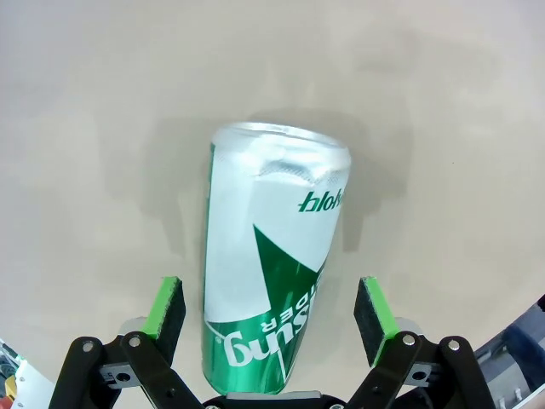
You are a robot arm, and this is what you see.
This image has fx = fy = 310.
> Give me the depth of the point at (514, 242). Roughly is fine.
Estimated at 16 cm.
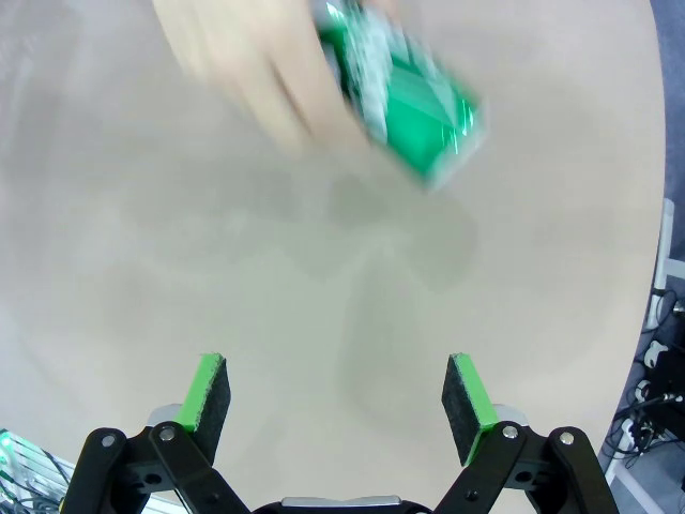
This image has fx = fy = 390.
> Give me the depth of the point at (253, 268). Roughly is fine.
Estimated at 28 cm.
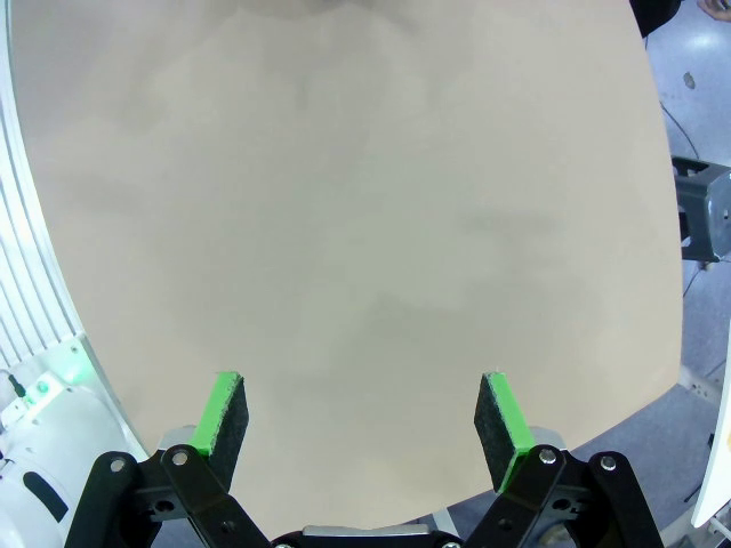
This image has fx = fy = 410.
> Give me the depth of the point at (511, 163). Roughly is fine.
Estimated at 32 cm.
